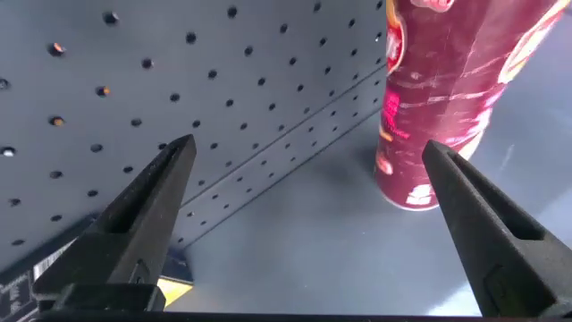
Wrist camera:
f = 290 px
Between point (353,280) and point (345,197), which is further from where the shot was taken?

point (345,197)

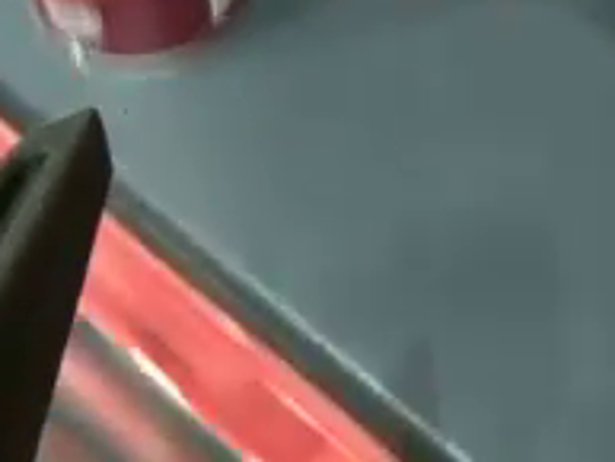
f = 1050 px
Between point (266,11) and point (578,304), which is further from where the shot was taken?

point (266,11)

